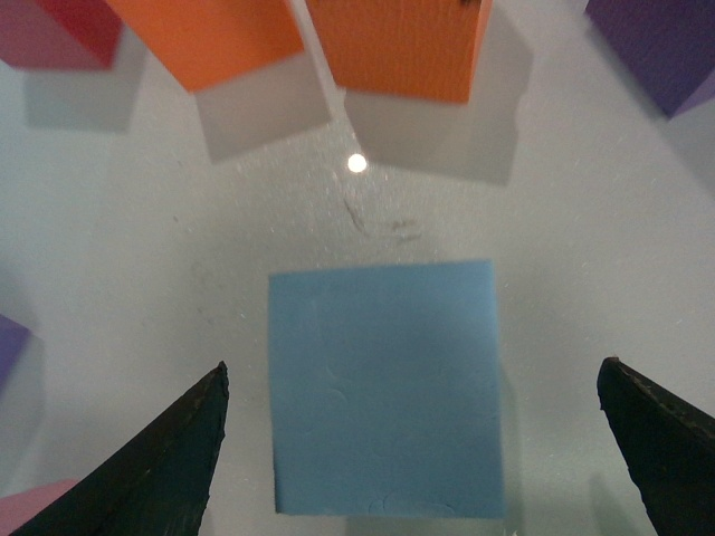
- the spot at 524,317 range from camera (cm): 17
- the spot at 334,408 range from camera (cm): 11
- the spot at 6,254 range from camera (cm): 22
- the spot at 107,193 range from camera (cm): 21
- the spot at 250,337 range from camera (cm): 19
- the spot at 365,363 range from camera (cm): 11
